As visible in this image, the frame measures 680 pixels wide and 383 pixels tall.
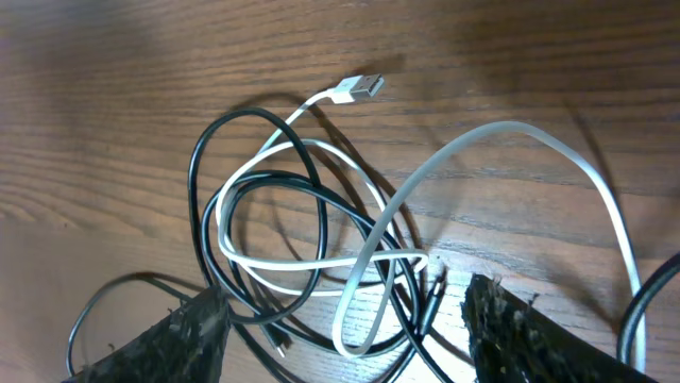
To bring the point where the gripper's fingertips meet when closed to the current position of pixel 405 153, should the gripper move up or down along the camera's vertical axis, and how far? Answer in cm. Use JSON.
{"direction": "up", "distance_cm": 5.4}

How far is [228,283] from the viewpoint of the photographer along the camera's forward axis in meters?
0.231

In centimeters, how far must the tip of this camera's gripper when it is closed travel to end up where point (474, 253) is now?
10.2

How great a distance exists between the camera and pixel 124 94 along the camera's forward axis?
26.3 cm

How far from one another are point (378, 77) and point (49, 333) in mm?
432

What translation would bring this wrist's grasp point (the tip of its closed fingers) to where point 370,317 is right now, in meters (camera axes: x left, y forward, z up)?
(-0.020, 0.105, -0.039)

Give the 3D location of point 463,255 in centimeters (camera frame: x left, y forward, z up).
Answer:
(-6.4, 17.3, -3.3)

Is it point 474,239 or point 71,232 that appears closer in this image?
point 474,239

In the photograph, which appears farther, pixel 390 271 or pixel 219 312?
pixel 390 271

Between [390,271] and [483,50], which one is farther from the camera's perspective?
[390,271]

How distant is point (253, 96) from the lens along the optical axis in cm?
21.3

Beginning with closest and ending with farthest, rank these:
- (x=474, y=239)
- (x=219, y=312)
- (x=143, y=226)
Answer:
(x=219, y=312)
(x=474, y=239)
(x=143, y=226)

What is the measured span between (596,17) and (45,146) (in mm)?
419

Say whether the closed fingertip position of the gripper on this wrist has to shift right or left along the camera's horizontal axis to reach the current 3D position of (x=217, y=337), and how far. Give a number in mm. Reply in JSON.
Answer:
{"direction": "left", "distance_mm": 32}

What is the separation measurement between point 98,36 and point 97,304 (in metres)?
0.235

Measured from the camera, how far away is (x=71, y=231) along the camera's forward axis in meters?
0.319

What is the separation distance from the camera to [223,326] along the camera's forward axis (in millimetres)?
99

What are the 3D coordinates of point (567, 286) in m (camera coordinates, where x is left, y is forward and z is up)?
(-0.105, 0.155, -0.044)

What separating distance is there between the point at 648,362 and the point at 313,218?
16.9cm

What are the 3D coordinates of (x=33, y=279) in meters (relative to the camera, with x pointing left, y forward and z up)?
(0.322, 0.362, -0.095)

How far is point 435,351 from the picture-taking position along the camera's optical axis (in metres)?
0.186

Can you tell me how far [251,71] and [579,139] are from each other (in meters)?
0.177

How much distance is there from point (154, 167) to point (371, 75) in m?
0.180

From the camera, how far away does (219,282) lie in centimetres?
24.6

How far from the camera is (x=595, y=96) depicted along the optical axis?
0.465 ft

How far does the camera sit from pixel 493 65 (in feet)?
0.512

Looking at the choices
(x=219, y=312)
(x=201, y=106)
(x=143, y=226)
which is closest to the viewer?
(x=219, y=312)
